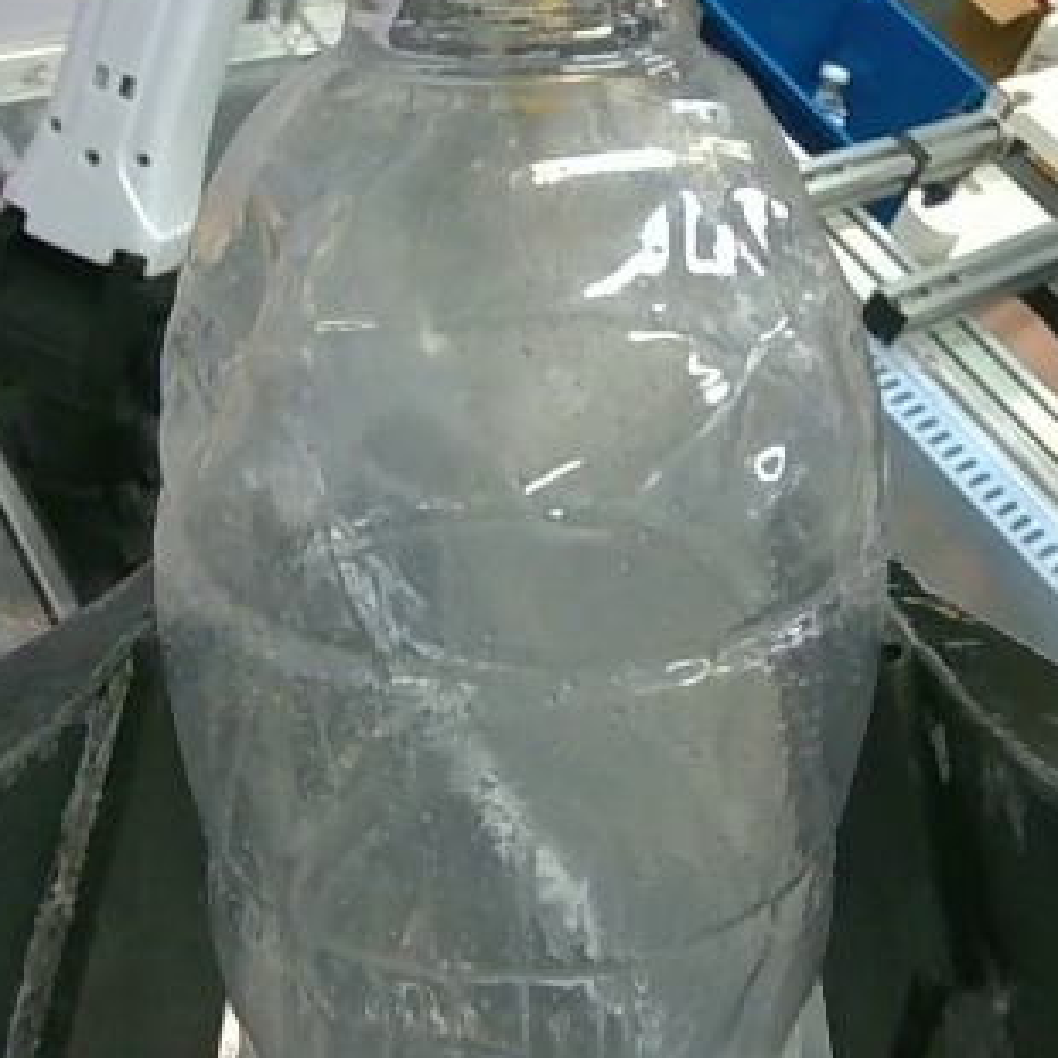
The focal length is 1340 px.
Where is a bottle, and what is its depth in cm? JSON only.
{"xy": [520, 554], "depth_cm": 8.3}
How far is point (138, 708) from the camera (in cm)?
8.9
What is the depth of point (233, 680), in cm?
9.0
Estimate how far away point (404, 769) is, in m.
0.086
